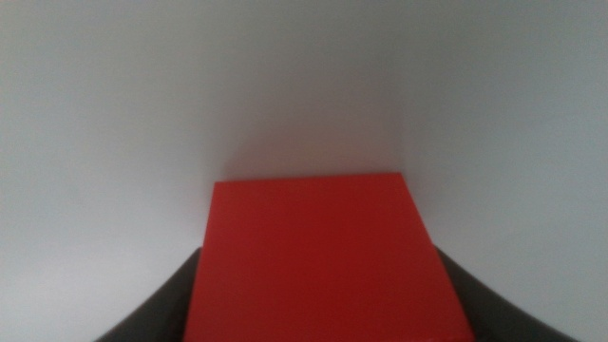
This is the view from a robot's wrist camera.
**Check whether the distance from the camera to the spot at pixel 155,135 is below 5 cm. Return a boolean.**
False

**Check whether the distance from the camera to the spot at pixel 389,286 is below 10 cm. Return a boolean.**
True

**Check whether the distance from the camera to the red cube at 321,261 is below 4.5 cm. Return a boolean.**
False

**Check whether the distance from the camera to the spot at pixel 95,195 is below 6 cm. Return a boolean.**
False

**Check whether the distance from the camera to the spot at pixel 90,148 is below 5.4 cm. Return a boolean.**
False

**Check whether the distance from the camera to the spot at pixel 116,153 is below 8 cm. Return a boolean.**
False

